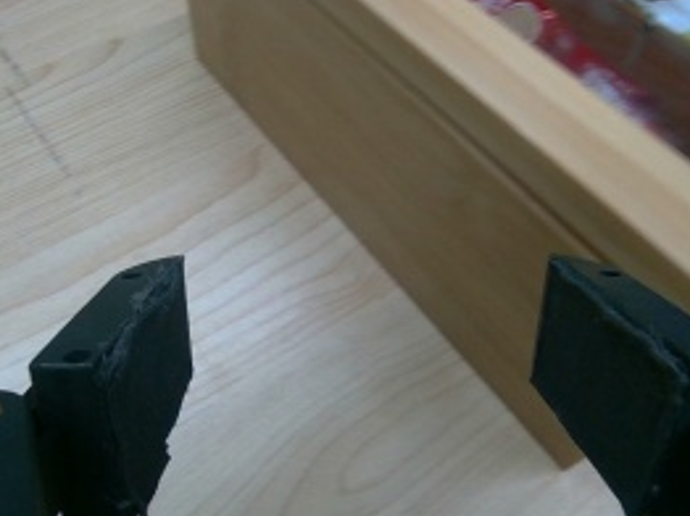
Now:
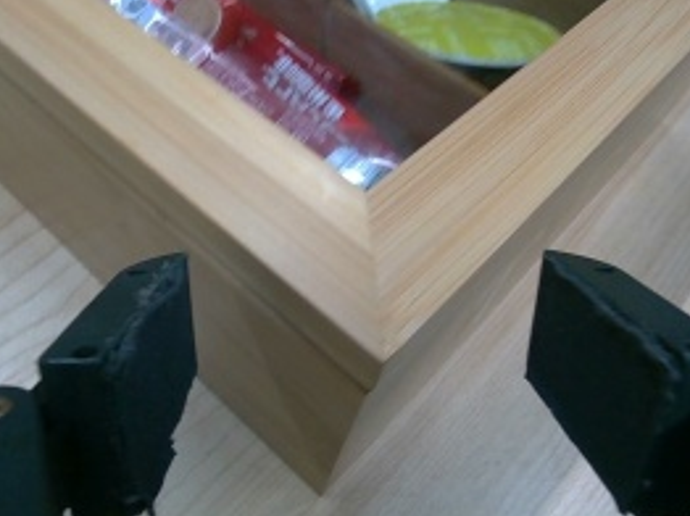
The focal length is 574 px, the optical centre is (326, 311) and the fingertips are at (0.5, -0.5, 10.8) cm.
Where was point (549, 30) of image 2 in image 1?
out of view
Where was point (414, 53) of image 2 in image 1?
out of view
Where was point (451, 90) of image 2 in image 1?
out of view
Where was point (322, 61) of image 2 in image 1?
[624, 78]
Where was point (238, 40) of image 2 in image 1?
[553, 49]
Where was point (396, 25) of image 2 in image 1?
out of view
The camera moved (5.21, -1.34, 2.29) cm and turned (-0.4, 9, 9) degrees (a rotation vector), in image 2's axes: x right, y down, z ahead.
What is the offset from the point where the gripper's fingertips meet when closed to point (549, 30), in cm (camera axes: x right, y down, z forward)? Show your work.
Match in image 1: out of view, so can't triangulate
Estimated depth ≈ 16.3 cm
Right of the camera = (x − centre x) × depth ÷ focal length = (549 − 326) × 16.3 ÷ 574 = 6.3 cm
Down from the camera = (y − centre y) × depth ÷ focal length = (30 − 311) × 16.3 ÷ 574 = -8.0 cm
Offset = (right, down, depth) − fingertips = (6.3, -8.0, 16.3) − (0.5, -0.5, 10.8) = (5.8, -7.5, 5.5) cm
Would the fingertips close on that exact spot? no
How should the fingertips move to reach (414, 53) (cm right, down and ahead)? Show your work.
Match in image 1: out of view, so can't triangulate
Estimated depth ≈ 14.5 cm
Right of the camera = (x − centre x) × depth ÷ focal length = (414 − 326) × 14.5 ÷ 574 = 2.2 cm
Down from the camera = (y − centre y) × depth ÷ focal length = (53 − 311) × 14.5 ÷ 574 = -6.5 cm
Offset = (right, down, depth) − fingertips = (2.2, -6.5, 14.5) − (0.5, -0.5, 10.8) = (1.7, -6.0, 3.7) cm
Would the fingertips close on that exact spot? no
